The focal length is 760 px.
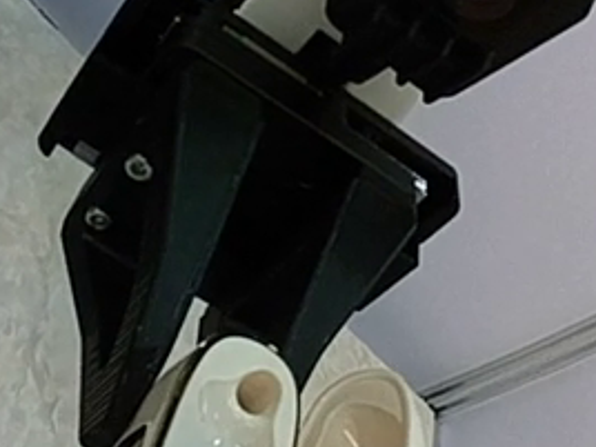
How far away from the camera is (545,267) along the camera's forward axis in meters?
0.81

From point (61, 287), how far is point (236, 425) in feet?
1.48

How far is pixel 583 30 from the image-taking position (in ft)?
2.11

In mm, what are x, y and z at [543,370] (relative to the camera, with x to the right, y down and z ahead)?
(291, 179, 865)

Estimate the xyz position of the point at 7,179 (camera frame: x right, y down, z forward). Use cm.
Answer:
(-21.5, -3.0, 53.6)

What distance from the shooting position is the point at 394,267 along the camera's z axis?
0.20m

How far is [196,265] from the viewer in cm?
14.3

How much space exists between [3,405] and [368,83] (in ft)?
1.20

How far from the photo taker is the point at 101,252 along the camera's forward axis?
0.17 m

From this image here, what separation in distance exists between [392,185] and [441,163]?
0.03m

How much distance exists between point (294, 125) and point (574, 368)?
2.523ft

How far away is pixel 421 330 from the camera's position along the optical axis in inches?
35.04

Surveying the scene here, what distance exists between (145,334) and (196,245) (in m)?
0.02

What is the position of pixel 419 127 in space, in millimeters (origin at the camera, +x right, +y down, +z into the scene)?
(118, -91, 727)

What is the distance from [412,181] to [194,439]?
98 mm

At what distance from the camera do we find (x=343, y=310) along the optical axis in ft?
0.52

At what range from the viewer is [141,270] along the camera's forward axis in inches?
5.65

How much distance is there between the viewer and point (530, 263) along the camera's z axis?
80.9 centimetres
